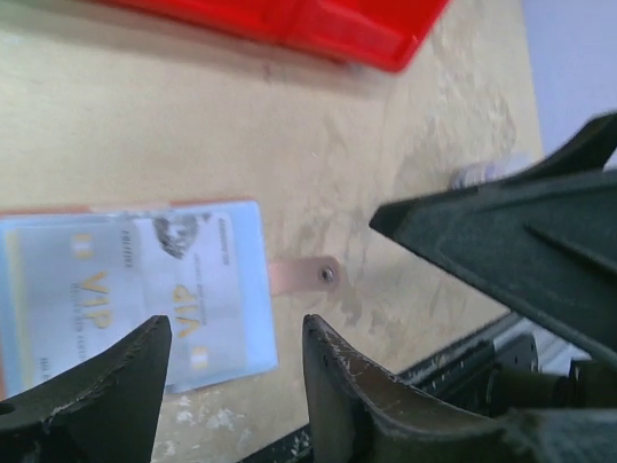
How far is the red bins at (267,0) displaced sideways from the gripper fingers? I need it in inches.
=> I'd say 0.5 inches right.
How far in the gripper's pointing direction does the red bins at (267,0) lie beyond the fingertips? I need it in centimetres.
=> 18.1 centimetres.
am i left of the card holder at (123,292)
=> no
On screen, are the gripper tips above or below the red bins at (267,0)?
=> In the picture, the gripper tips are below the red bins at (267,0).
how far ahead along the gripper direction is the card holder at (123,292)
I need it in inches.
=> 1.9 inches along the approach axis.
